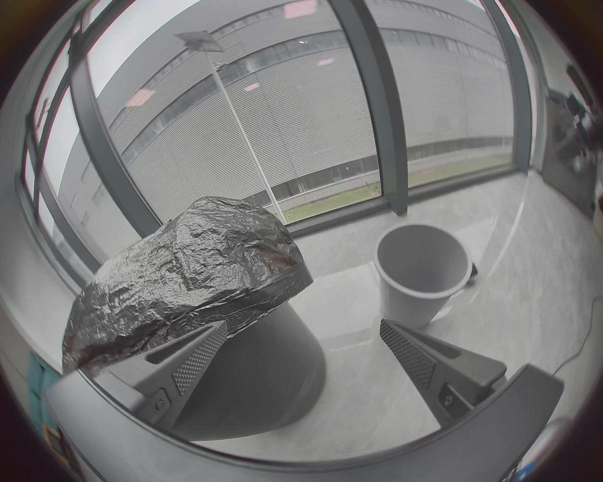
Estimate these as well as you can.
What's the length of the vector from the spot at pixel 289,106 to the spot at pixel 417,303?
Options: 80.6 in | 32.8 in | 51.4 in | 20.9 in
32.8 in
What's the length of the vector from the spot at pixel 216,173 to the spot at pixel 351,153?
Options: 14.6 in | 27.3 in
27.3 in
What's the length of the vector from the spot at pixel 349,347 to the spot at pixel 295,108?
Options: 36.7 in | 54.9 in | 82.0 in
36.7 in
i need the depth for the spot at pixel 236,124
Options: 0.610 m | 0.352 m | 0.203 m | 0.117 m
0.610 m
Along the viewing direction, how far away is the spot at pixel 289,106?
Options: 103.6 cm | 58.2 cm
58.2 cm
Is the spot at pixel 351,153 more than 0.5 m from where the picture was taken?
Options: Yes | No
Yes
